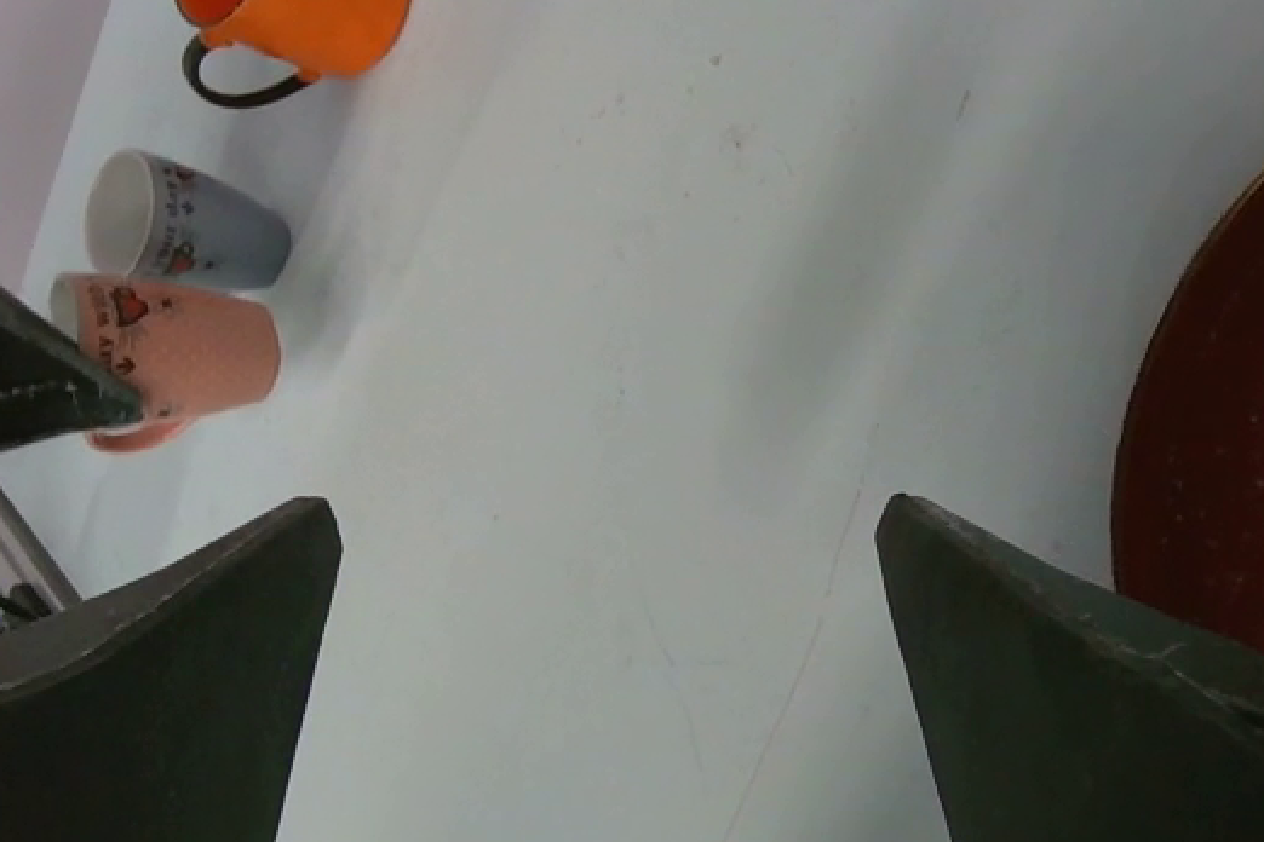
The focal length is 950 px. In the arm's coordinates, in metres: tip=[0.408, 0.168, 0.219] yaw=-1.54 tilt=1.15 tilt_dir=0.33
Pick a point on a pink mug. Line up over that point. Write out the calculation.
Pink mug: pixel (197, 349)
Going straight down, the gripper lands at: (951, 544)
Error right in the image ≈ -0.293 m
Error up in the image ≈ 0.089 m
Image right, in the arm's axes = (cos(yaw), sin(yaw)) = (cos(-1.54), sin(-1.54)) = (0.031, -1.000)
Image up, in the arm's axes = (-sin(yaw), cos(yaw)) = (1.000, 0.031)
Move = error right × image right + error up × image up = -0.293 × (0.031, -1.000) + 0.089 × (1.000, 0.031) = (0.080, 0.296) m
New position = tip + move = (0.408, 0.168) + (0.080, 0.296) = (0.488, 0.464) m
Length of the move = √(0.080² + 0.296²) = 0.307 m
Lined up before the move (within 0.02 m)? 0.307 ≥ 0.02, so no
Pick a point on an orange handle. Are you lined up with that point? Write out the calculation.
Orange handle: pixel (110, 441)
Going straight down, the gripper lands at: (951, 544)
Error right in the image ≈ -0.340 m
Error up in the image ≈ 0.051 m
Image right, in the arm's axes = (cos(yaw), sin(yaw)) = (cos(-1.54), sin(-1.54)) = (0.031, -1.000)
Image up, in the arm's axes = (-sin(yaw), cos(yaw)) = (1.000, 0.031)
Move = error right × image right + error up × image up = -0.340 × (0.031, -1.000) + 0.051 × (1.000, 0.031) = (0.040, 0.342) m
New position = tip + move = (0.408, 0.168) + (0.040, 0.342) = (0.448, 0.510) m
Length of the move = √(0.040² + 0.342²) = 0.344 m
Lined up (within 0.02 m)? 0.344 ≥ 0.02, so no
